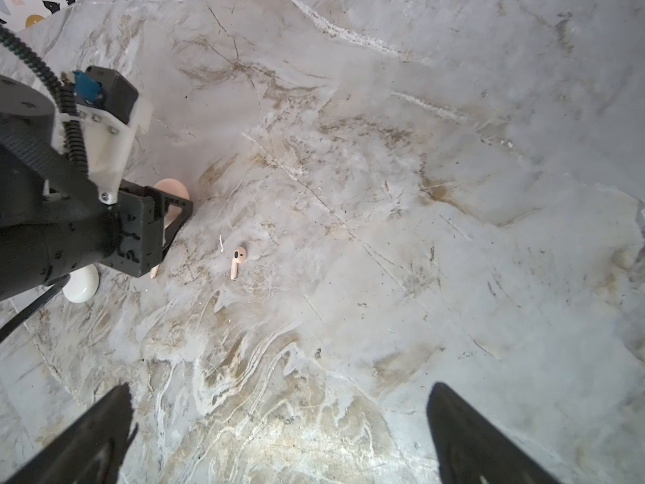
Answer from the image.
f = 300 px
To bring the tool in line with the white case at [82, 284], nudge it left.
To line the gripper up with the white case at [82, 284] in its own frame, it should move 0.239 metres to the left and 0.135 metres down.
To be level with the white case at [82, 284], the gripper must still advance 0.242 metres.
